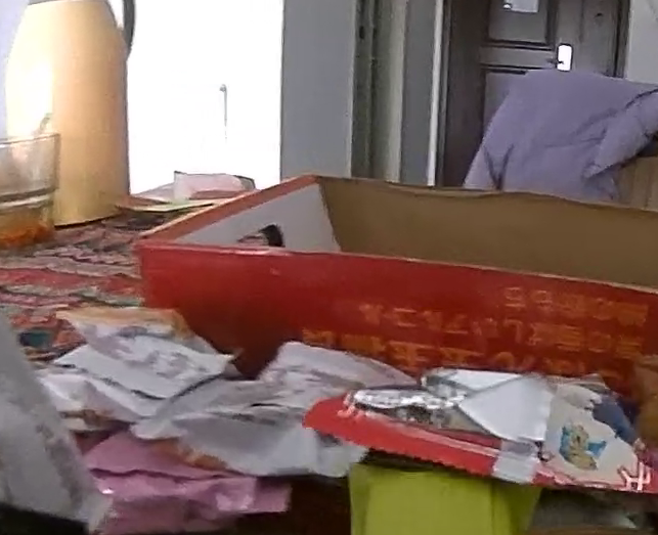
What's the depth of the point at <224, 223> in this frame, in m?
0.438
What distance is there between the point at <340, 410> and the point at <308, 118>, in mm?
3116
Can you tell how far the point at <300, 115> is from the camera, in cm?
312.8
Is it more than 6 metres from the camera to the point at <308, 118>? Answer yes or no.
no
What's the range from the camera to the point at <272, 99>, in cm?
292.5
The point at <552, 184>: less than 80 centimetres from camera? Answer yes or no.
no
